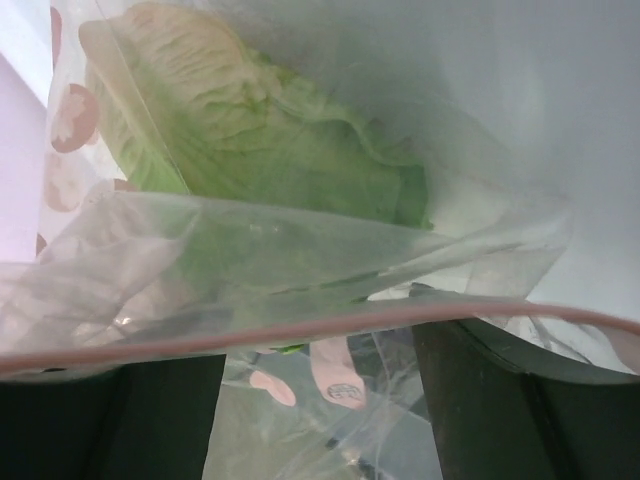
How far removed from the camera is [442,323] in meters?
0.103

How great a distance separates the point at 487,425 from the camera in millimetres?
74

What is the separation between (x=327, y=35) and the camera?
165mm

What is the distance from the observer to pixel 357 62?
161 mm

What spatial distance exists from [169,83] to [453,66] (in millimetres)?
104

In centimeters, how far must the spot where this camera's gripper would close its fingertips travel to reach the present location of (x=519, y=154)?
9.6

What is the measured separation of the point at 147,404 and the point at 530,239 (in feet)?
0.477

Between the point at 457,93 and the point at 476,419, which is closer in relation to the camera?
the point at 476,419

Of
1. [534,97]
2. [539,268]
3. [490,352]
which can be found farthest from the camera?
[539,268]

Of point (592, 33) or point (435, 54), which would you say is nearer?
point (592, 33)

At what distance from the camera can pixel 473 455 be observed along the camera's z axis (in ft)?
0.266

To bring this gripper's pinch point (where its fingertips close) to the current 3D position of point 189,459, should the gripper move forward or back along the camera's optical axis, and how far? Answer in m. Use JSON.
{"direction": "back", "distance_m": 0.053}

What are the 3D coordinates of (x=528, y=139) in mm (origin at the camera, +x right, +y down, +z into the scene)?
(81, -38, 146)

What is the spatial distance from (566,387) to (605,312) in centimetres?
15.5

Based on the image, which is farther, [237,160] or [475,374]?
[237,160]

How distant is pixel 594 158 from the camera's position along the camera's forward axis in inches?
5.29

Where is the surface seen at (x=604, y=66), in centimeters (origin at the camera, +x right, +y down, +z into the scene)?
(8.8, -5.3, 11.7)

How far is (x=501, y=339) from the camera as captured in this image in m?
0.087

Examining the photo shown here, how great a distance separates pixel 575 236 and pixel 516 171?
1.46 inches

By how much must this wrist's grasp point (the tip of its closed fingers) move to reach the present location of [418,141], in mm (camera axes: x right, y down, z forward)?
(41, -55, 2)

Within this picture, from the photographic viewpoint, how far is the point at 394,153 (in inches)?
5.86

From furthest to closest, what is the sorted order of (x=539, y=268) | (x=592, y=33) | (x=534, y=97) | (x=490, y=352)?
(x=539, y=268), (x=534, y=97), (x=592, y=33), (x=490, y=352)

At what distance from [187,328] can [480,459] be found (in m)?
0.072

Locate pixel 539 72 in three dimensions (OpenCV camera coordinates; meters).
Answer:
(0.076, -0.057, 0.130)

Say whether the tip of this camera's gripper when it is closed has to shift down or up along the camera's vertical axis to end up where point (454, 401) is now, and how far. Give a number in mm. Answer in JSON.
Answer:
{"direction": "down", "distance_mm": 23}

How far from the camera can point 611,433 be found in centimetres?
4.7

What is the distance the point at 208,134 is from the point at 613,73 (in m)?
0.128
